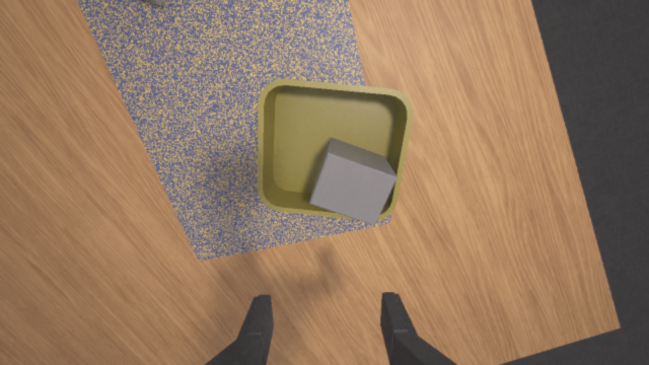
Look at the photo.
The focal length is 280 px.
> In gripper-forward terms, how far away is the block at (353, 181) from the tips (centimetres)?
~11.0 centimetres
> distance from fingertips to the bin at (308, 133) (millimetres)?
~205 millimetres
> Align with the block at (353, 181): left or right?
Right
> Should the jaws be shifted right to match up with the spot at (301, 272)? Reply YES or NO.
NO
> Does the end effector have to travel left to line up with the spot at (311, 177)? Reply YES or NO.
YES
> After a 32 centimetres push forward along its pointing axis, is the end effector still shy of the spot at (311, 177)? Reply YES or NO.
NO
